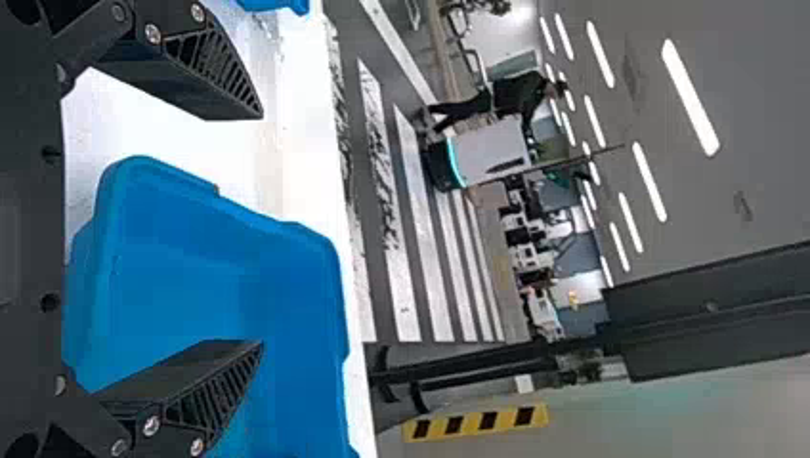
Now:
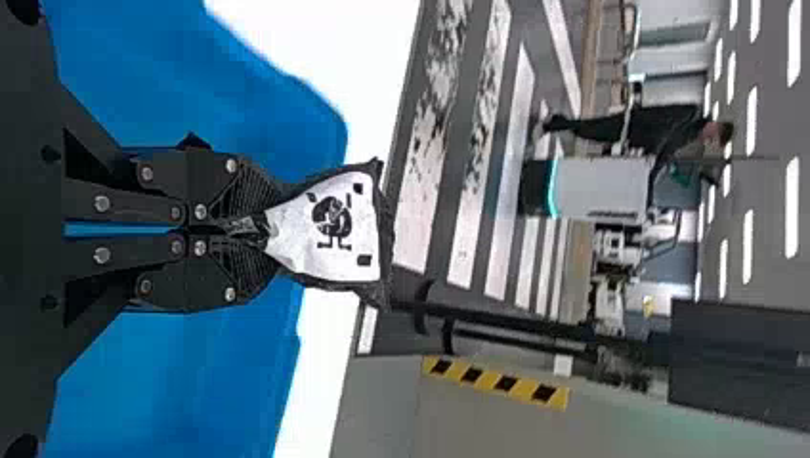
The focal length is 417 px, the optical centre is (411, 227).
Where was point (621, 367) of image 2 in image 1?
[573, 364]
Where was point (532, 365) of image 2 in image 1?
[498, 394]
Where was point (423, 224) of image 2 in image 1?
[361, 294]
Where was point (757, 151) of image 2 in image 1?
[608, 145]
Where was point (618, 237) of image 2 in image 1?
[528, 247]
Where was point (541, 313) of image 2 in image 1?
[490, 340]
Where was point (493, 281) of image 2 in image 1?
[439, 326]
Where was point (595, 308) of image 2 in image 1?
[532, 318]
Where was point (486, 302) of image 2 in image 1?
[440, 349]
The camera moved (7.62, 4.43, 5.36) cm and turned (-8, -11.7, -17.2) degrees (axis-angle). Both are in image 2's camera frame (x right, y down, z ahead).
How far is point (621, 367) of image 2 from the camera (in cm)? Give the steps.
In image 1: (573, 364)
Lens distortion: small
With the camera's turn undone = (573, 364) rotated by (8, 11.7, 17.2) degrees = (626, 368)
Shift in x = 626 − 621 = 5 px, too small to triangulate
Estimated depth ≈ 1091.2 cm
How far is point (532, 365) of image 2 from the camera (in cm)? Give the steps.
In image 1: (498, 394)
Lens distortion: small
With the camera's turn undone = (498, 394) rotated by (8, 11.7, 17.2) degrees = (538, 368)
Shift in x = 538 − 532 = 6 px, too small to triangulate
Estimated depth ≈ 486.4 cm
